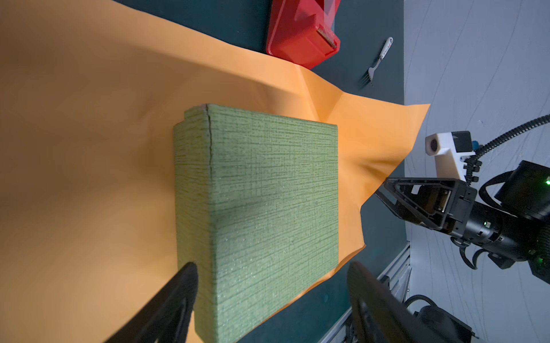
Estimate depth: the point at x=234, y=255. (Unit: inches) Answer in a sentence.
The camera sees the point at x=234, y=255 at a depth of 4.4 inches.
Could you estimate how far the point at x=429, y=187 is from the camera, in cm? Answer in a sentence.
The point at x=429, y=187 is at a depth of 26.5 centimetres.
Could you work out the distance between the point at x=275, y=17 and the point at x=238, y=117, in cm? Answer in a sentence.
Between the point at x=275, y=17 and the point at x=238, y=117, the distance is 16.0 centimetres.
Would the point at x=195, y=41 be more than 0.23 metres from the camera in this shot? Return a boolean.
False
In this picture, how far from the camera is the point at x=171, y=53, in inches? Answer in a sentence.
The point at x=171, y=53 has a depth from the camera of 6.1 inches.
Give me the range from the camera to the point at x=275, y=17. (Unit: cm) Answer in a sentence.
The point at x=275, y=17 appears at a camera distance of 20.9 centimetres.
